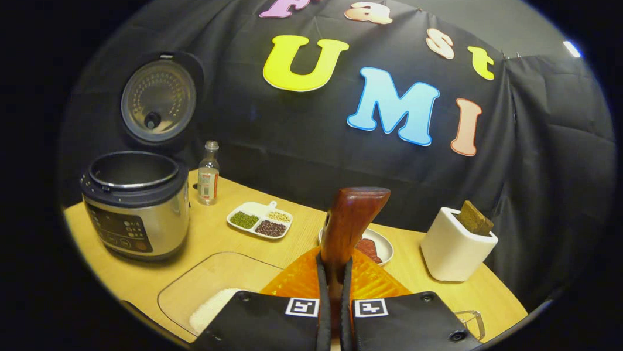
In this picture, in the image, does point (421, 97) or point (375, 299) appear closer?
point (375, 299)

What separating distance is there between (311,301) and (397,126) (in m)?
0.73

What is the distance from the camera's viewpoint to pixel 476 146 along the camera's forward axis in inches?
24.06

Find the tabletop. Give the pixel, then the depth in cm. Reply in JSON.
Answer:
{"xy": [223, 240], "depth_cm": 36.8}

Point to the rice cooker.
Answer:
(135, 203)

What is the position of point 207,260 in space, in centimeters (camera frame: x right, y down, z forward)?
(-20.7, 18.6, 28.9)

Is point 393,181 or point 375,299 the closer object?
point 375,299

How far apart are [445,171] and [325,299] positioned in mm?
833

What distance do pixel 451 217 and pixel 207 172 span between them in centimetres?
65.4

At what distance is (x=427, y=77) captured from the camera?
23.18 inches

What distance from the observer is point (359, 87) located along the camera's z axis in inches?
25.17

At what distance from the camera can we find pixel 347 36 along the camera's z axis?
1.906ft

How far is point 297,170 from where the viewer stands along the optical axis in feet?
2.42

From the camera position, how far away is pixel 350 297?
72mm

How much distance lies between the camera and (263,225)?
1.502 feet

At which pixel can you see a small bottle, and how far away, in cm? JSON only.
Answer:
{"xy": [208, 171], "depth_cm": 45.8}

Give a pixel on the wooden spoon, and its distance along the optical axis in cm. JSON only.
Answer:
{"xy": [347, 229], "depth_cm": 9.3}

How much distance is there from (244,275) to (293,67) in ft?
2.53

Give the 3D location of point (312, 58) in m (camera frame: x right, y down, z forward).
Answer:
(-0.011, -0.531, 0.621)

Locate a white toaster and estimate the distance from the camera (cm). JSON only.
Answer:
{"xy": [457, 244], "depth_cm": 29.0}

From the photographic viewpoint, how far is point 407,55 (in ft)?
1.89

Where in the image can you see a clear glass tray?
(216, 282)
